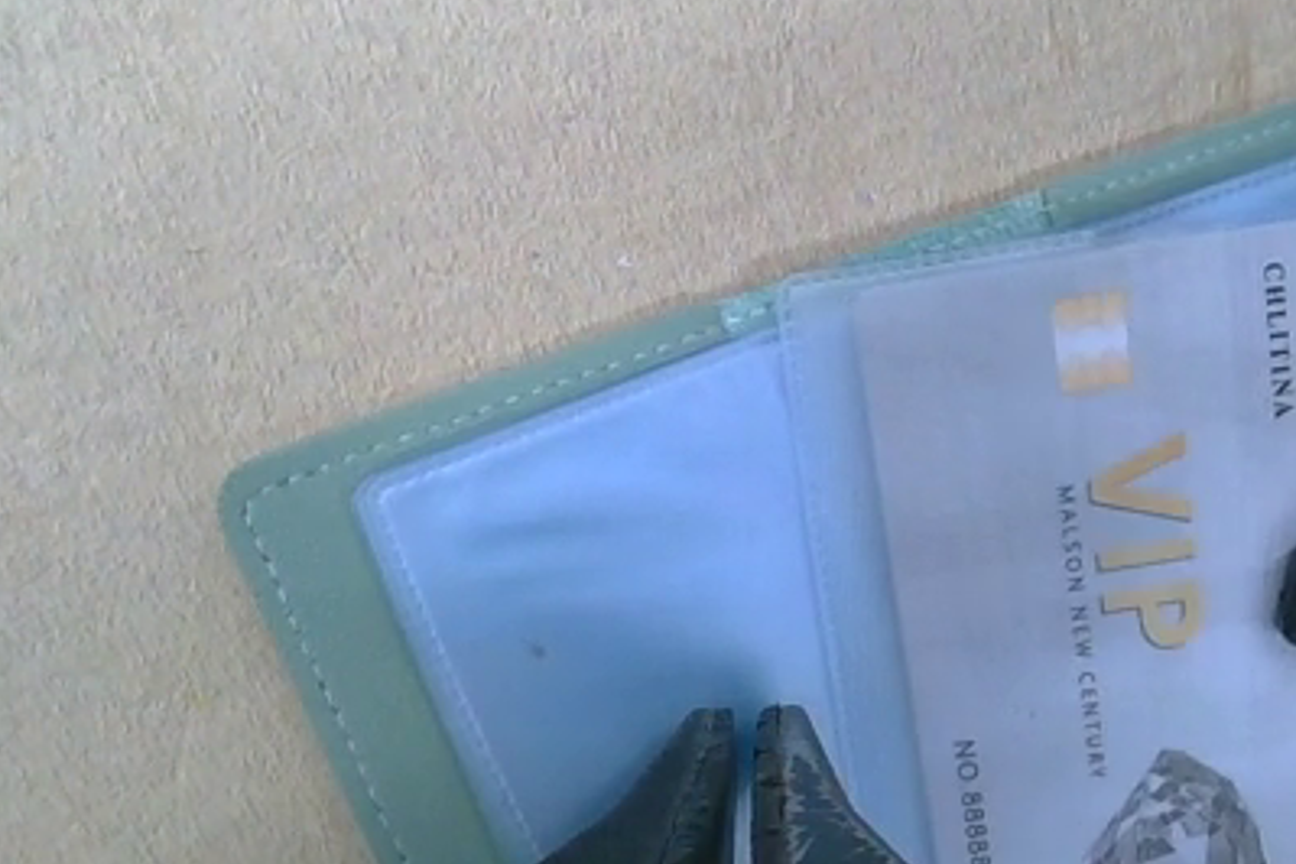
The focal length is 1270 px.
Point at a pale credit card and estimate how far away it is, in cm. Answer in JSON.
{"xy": [1102, 417], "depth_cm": 15.0}
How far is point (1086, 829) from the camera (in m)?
0.163
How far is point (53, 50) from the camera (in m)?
0.124
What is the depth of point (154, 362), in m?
0.131
